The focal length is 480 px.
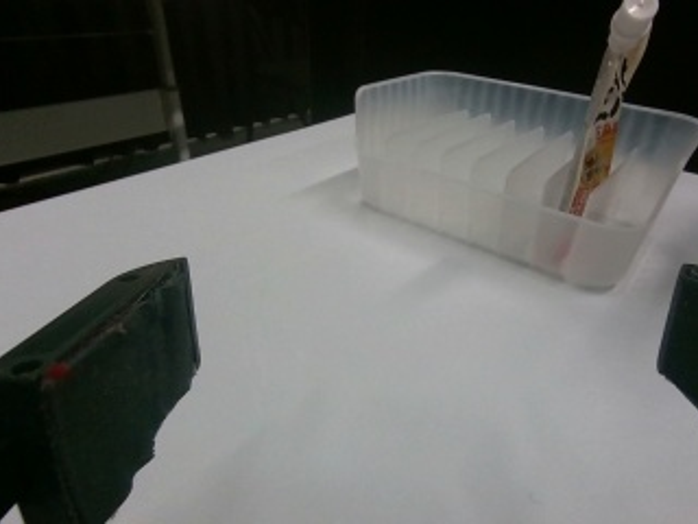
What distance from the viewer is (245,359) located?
0.251 meters

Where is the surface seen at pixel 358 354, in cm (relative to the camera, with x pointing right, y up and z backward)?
(0.6, -4.9, -25.3)

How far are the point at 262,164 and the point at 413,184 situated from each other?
190 millimetres

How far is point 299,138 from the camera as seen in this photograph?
554 mm

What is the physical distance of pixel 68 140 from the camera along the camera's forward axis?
1643 millimetres

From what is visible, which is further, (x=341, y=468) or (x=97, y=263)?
(x=97, y=263)

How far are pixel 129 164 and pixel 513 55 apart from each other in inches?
70.71

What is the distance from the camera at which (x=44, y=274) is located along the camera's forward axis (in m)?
0.316

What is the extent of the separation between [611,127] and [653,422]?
0.180 meters

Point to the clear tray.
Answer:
(620,256)

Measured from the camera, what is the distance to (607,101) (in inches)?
10.78

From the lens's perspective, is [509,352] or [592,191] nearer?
[509,352]

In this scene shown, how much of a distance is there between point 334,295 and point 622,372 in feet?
0.551

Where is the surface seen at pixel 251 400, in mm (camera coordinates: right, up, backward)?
(-45, -66, -228)

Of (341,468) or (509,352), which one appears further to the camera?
(509,352)

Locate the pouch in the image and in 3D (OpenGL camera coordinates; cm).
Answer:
[605, 121], at (15.9, 8.7, -28.1)

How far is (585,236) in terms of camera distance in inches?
11.02

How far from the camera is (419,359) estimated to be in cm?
24.9

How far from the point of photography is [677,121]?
33.1 cm
